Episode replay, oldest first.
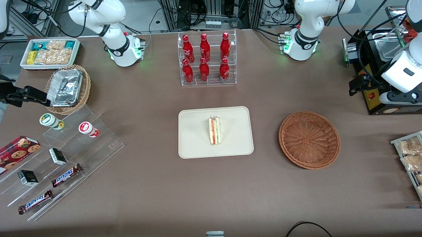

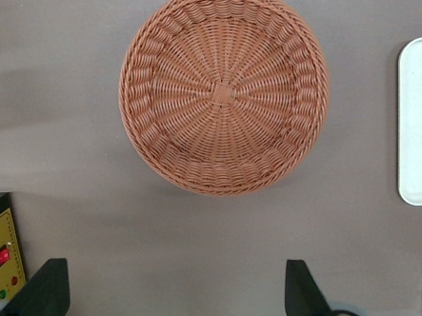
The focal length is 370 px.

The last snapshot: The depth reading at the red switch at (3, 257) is 57.1 cm.
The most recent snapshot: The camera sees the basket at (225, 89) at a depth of 55.1 cm.
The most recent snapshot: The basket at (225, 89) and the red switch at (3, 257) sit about 42.9 cm from each other.
